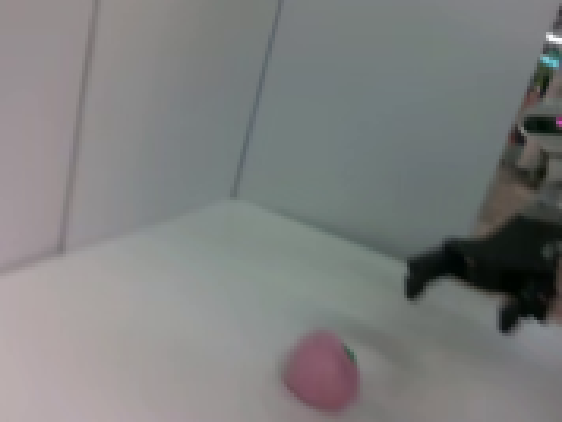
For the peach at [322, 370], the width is 60 millimeters.
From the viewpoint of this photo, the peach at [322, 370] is 413 millimeters away.
